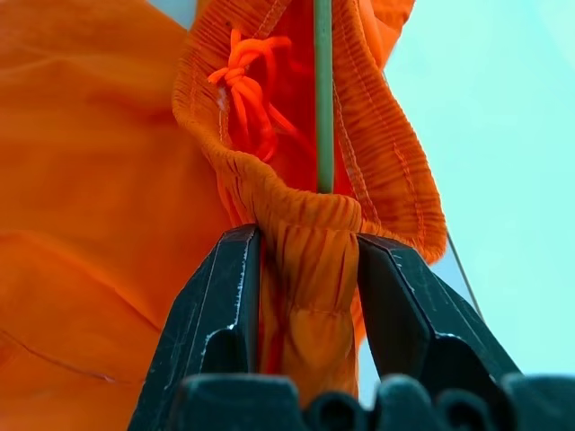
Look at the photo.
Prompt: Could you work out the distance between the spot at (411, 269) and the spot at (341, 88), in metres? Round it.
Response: ~0.08 m

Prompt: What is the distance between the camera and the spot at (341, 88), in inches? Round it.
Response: ~5 in

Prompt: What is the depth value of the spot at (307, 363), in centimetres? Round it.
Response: ~9 cm

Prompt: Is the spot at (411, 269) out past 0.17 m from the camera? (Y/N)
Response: N

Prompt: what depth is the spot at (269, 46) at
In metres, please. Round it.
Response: ~0.14 m

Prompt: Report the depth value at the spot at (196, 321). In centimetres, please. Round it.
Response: ~6 cm

